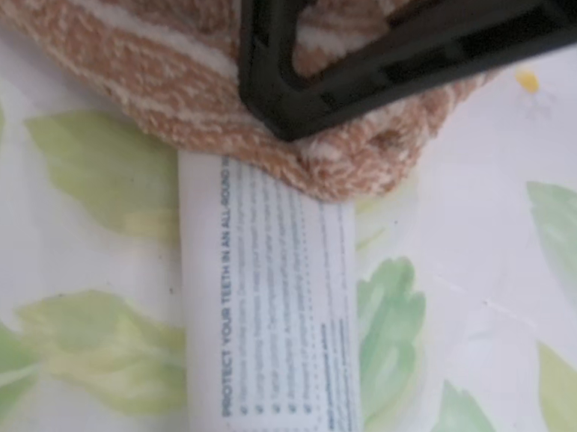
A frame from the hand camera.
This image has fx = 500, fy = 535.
### From this vantage point, how far off is the point at [352, 224]?
12 cm.

### From this vantage point, how far off is the point at [61, 326]?
10 cm.

### From this vantage point, how far off is the point at [92, 300]?
10 cm.

### From this vantage point, how far off is the point at [206, 171]?
11 cm.

### From this vantage point, how far off is the point at [92, 312]?
10 cm.

